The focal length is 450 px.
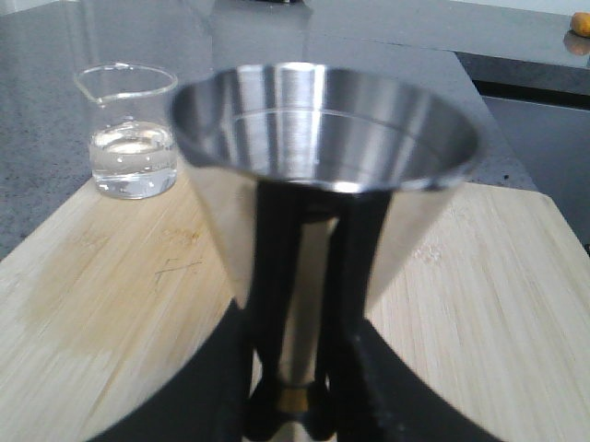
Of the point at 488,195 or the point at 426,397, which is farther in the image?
the point at 488,195

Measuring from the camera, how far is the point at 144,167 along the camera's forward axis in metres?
0.24

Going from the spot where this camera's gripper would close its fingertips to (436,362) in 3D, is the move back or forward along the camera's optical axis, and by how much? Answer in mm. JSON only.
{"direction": "forward", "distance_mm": 60}

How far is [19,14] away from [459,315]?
0.69 meters

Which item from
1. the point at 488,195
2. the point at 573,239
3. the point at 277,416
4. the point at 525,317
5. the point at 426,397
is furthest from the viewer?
the point at 488,195

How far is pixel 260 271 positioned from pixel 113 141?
0.611ft

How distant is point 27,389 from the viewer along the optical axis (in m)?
0.15

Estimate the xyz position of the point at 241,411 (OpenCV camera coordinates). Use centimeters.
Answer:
(-1.0, 4.0, 8.8)

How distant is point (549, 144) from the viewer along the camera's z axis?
30.22 inches

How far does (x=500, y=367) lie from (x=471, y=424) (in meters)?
0.12

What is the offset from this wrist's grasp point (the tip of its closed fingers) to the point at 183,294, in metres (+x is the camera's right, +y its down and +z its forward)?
(-0.047, 0.006, 0.077)

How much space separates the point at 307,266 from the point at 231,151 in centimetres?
3.6

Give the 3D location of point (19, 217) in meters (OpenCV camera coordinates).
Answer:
(-0.153, 0.009, 0.255)

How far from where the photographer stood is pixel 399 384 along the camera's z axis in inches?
3.07

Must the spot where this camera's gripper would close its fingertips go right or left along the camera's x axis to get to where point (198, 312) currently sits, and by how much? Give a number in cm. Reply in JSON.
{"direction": "left", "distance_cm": 3.9}

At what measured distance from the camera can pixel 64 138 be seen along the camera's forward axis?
339 millimetres

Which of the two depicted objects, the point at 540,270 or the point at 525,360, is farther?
the point at 540,270

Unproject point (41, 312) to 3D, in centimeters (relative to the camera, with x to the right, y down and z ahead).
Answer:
(-9.8, 4.3, 17.7)

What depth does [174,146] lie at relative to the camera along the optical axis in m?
0.25

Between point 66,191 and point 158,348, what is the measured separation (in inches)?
6.11

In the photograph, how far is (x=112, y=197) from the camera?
0.25 meters

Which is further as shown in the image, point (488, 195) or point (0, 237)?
point (488, 195)

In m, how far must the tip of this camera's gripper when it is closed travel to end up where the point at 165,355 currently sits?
0.07

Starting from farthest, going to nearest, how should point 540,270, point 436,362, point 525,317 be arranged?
point 540,270 > point 525,317 > point 436,362

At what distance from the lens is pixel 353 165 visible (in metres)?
0.10

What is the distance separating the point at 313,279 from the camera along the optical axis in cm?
6.7

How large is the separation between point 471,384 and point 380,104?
5.03 inches
